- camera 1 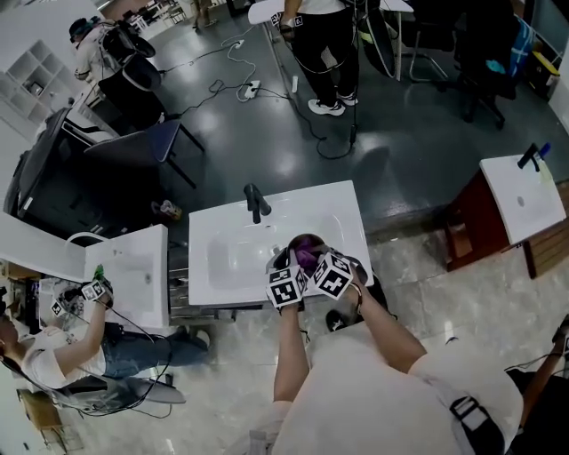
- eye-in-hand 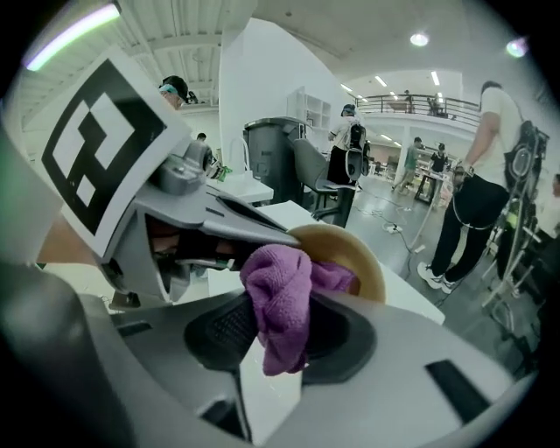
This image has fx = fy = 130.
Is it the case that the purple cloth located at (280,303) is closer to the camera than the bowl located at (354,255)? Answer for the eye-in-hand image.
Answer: Yes
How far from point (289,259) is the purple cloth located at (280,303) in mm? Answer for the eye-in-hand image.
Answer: Best guess: 29 mm.
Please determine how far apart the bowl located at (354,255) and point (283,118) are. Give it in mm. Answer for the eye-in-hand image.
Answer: Around 1254 mm, point to point.
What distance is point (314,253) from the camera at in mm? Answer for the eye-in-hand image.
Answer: Roughly 125 mm.
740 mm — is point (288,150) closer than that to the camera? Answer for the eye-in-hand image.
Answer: No
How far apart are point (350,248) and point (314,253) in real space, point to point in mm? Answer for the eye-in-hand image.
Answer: Approximately 35 mm.
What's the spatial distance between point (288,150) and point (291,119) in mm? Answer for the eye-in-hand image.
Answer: Straight line: 288 mm.
